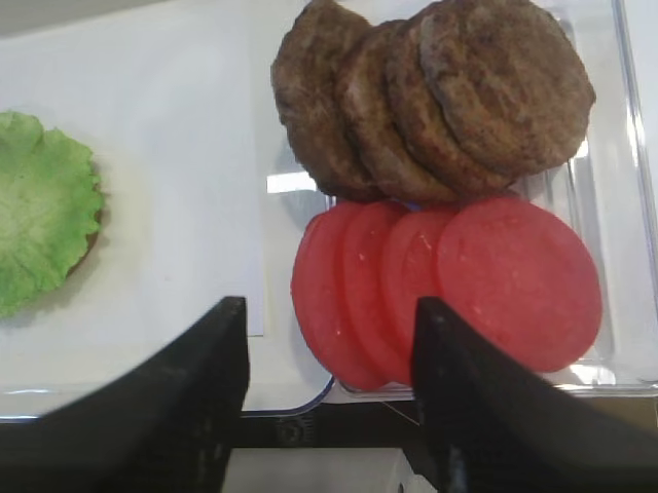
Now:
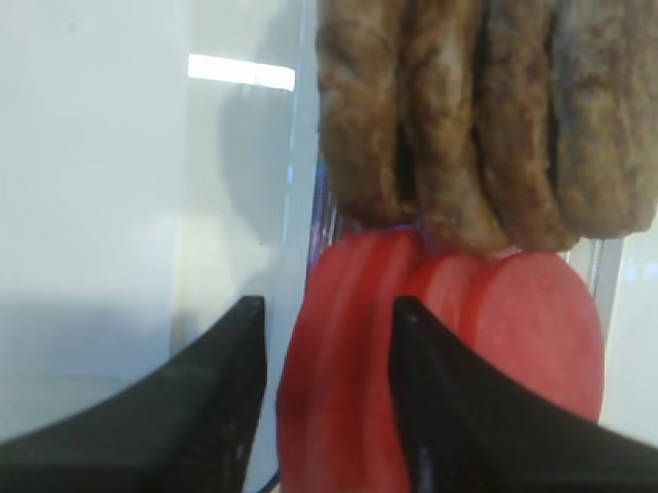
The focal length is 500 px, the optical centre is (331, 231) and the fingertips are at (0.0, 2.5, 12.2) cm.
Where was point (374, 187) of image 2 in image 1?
[329, 169]
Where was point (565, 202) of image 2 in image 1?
[469, 151]
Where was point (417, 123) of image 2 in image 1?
[350, 128]
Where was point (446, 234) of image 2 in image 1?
[397, 192]
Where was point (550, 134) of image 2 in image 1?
[440, 112]
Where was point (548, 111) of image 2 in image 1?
[432, 100]
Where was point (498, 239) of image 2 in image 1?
[439, 190]
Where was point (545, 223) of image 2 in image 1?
[460, 169]
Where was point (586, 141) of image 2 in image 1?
[455, 109]
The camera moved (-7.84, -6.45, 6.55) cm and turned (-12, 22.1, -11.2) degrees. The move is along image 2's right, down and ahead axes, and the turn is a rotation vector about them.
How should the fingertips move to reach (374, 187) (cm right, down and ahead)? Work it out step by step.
Match in image 1: (329, 169)
Lens distortion: small
Corrected for the turn = (329, 169) rotated by (12, -22.1, 11.2) degrees = (146, 28)
Disparity in x = 146 − 374 = -228 px
Pixels from centre = 146 − 331 = -185 px
Depth = (focal length × move right − pixels from centre × move ahead) ÷ disparity = (500 × (-7.84) − (-185) × 6.55) ÷ (-228) = (-3920 − (-1211.75)) ÷ (-228) = -2708.25 ÷ (-228) = 11.9 cm
Right of the camera = (x − centre x) × depth ÷ focal length = (374 − 331) × 11.9 ÷ 500 = 1.0 cm
Down from the camera = (y − centre y) × depth ÷ focal length = (187 − 231) × 11.9 ÷ 500 = -1.0 cm
From the fingertips = (right, down, depth) − fingertips = (1.0, -1.0, 11.9) − (0.0, 2.5, 12.2) = (1.0, -3.5, -0.3) cm
Between the fingers? no
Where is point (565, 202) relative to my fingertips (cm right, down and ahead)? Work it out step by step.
Match in image 1: (469, 151)
Lens distortion: small
Corrected for the turn = (469, 151) rotated by (12, -22.1, 11.2) degrees = (299, 53)
Disparity in x = 299 − 565 = -266 px
Pixels from centre = 299 − 331 = -32 px
Depth = (focal length × move right − pixels from centre × move ahead) ÷ disparity = (500 × (-7.84) − (-32) × 6.55) ÷ (-266) = (-3920 − (-209.6)) ÷ (-266) = -3710.4 ÷ (-266) = 13.9 cm
Right of the camera = (x − centre x) × depth ÷ focal length = (565 − 331) × 13.9 ÷ 500 = 6.5 cm
Down from the camera = (y − centre y) × depth ÷ focal length = (202 − 231) × 13.9 ÷ 500 = -0.8 cm
From the fingertips = (right, down, depth) − fingertips = (6.5, -0.8, 13.9) − (0.0, 2.5, 12.2) = (6.5, -3.3, 1.7) cm
Between the fingers? no
